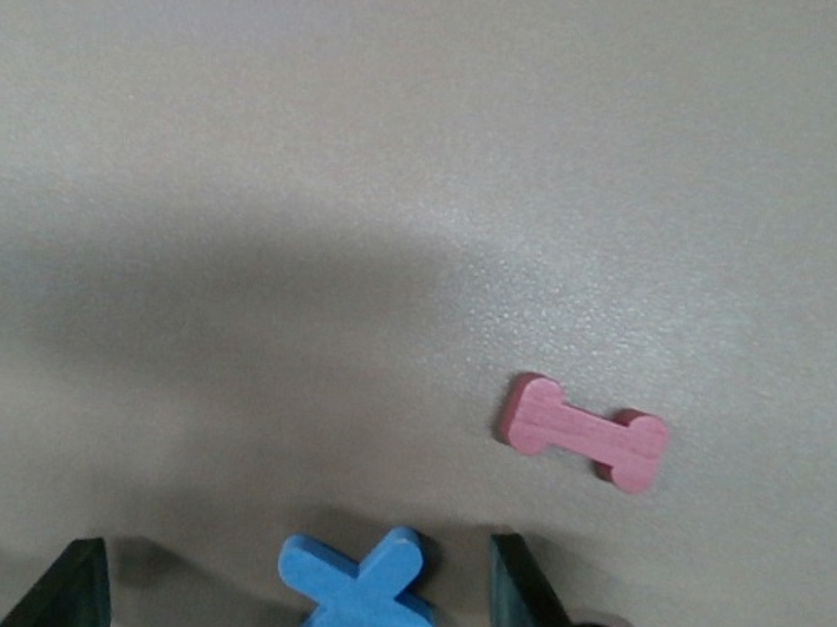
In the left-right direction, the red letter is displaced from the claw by 0.063 metres right.
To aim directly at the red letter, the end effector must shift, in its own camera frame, up.
